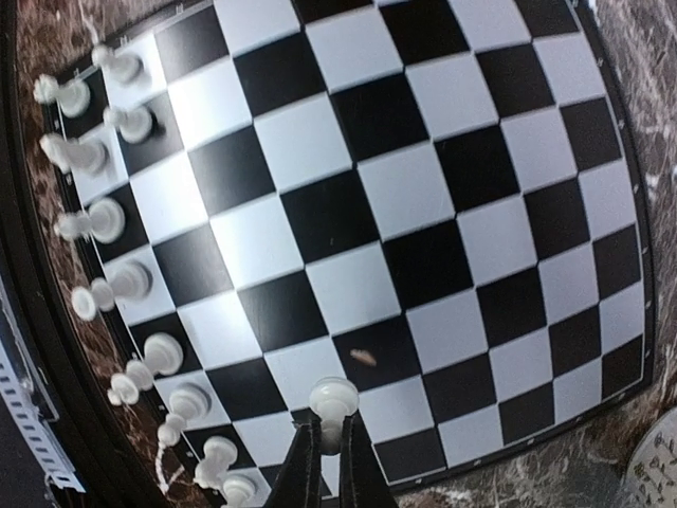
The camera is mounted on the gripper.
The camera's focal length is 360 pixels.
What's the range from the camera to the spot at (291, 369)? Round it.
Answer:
16 cm.
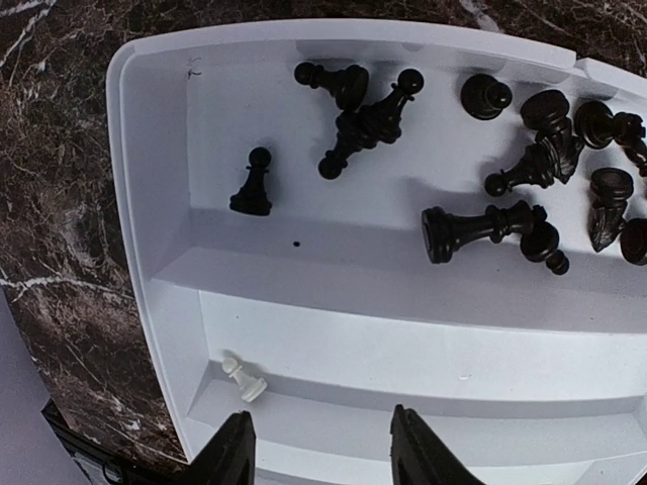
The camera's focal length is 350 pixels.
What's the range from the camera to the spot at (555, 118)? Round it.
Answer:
9 cm.
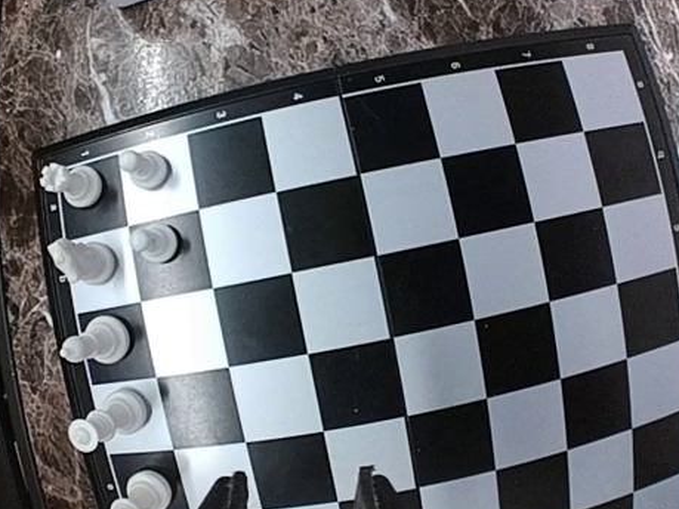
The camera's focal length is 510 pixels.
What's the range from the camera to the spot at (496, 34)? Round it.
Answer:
21 cm.
